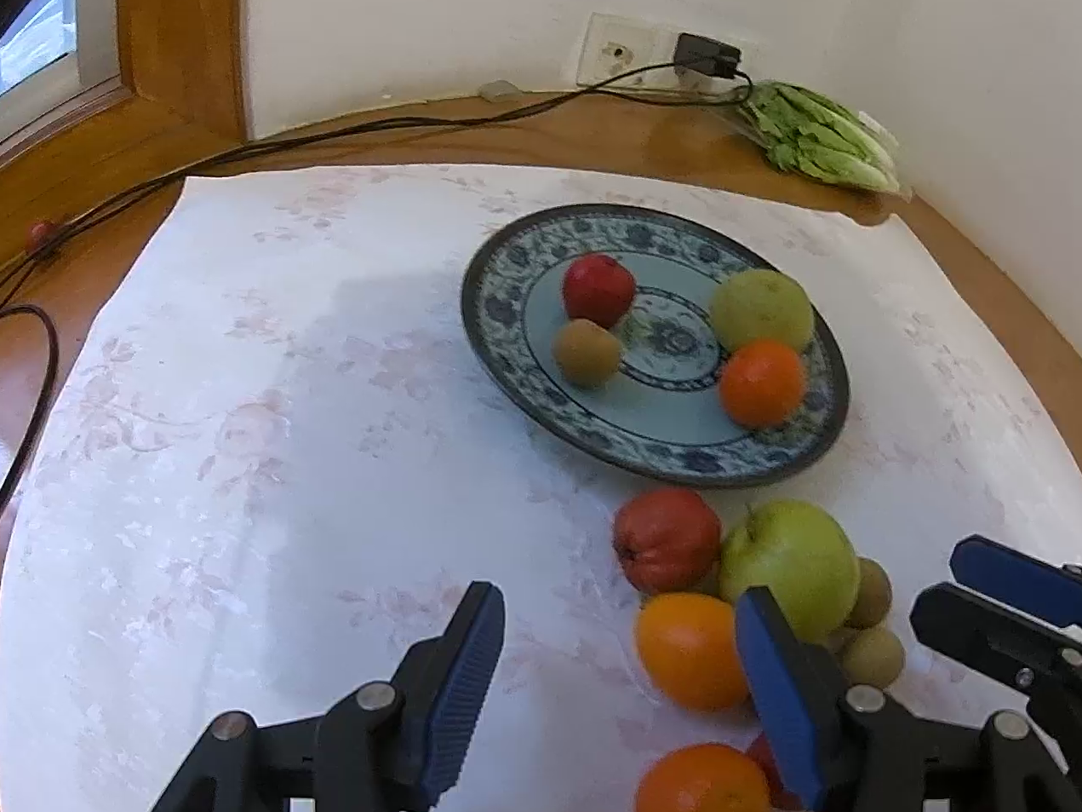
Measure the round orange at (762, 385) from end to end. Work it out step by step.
True size: about 3.4 cm
Endpoints: (752, 341), (772, 425)
Apparent size = sqrt((772 - 752)^2 + (425 - 341)^2) = 86 px
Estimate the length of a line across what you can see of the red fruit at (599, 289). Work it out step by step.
True size: about 2.9 cm
Endpoints: (564, 279), (632, 299)
Apparent size = sqrt((632 - 564)^2 + (299 - 279)^2) = 71 px
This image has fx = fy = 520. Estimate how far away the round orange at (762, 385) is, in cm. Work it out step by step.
Depth = focal length * true size / apparent size = 520 * 3.4 / 86 = 20.6 cm
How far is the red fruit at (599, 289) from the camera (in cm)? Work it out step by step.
Depth = focal length * true size / apparent size = 520 * 2.9 / 71 = 21.2 cm
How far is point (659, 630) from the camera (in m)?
0.135
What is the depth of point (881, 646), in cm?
15.2
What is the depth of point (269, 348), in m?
0.179
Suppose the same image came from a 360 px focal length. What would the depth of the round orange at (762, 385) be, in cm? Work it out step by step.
Depth = focal length * true size / apparent size = 360 * 3.4 / 86 = 14.2 cm
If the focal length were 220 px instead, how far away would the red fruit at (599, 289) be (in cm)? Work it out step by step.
Depth = focal length * true size / apparent size = 220 * 2.9 / 71 = 9.0 cm
